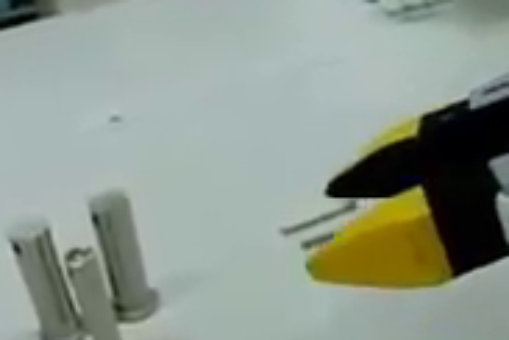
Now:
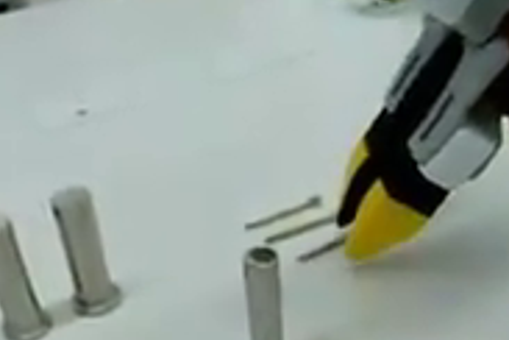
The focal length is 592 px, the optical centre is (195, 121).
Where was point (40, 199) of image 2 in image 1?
[79, 204]
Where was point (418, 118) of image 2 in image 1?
moved
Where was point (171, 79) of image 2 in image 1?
[203, 86]
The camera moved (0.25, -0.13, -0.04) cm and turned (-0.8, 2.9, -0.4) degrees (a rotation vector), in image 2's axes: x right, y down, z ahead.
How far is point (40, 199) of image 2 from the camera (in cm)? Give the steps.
In image 1: (79, 204)
Lens distortion: small
With the camera's turn undone = (79, 204) rotated by (0.8, -2.9, 0.4) degrees = (47, 196)
Disparity in x = 47 - 40 = 7 px, too small to triangulate
Depth ≈ 39.8 cm
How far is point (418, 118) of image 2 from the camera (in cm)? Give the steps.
In image 1: it moved, so can't triangulate
Depth ≈ 27.6 cm
